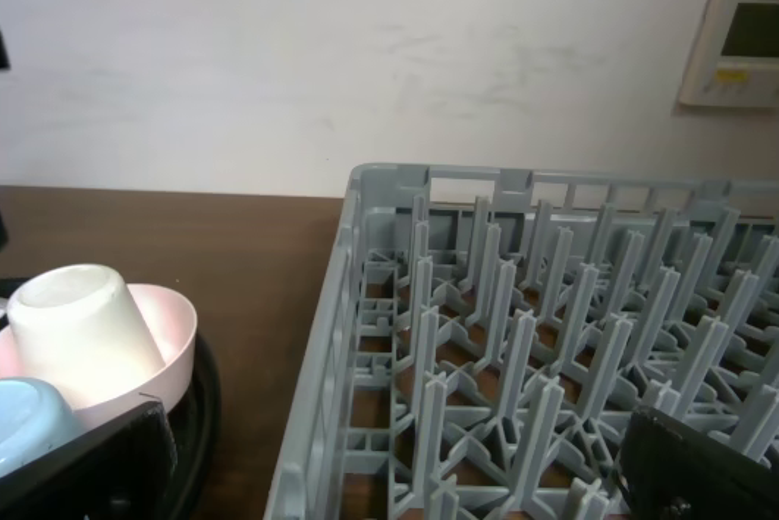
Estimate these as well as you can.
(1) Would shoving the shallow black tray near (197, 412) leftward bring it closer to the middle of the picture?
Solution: No
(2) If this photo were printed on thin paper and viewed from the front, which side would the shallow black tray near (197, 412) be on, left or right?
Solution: Left
